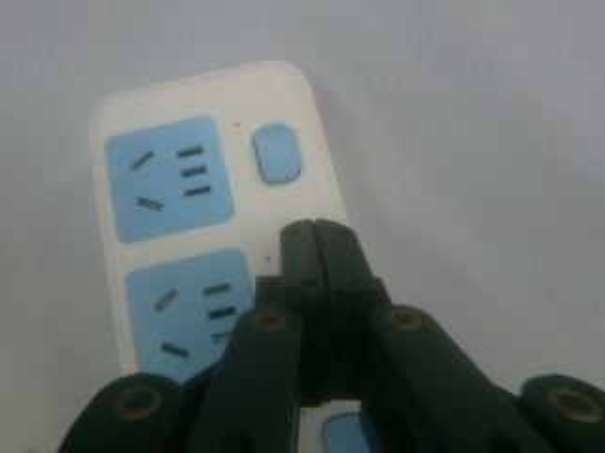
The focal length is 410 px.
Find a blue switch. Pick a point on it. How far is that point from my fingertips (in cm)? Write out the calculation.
Where the fingertips would meet: at (309, 250), depth: about 11.2 cm
Blue switch: at (276, 153), depth: about 12.0 cm
Ahead = object depth - fingertip depth = 12.0 - 11.2 = 0.8 cm
Right of the fingertips: about -0.9 cm
Down from the fingertips: about -2.8 cm
Total distance = sqrt(ahead^2 + right^2 + down^2) = sqrt(0.8^2 + (-0.9)^2 + (-2.8)^2) = 3.0 cm
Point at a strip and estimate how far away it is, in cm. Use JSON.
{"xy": [161, 189], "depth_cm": 12.0}
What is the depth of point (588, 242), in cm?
14.8
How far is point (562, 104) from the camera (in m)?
0.158
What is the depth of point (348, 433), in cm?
9.5
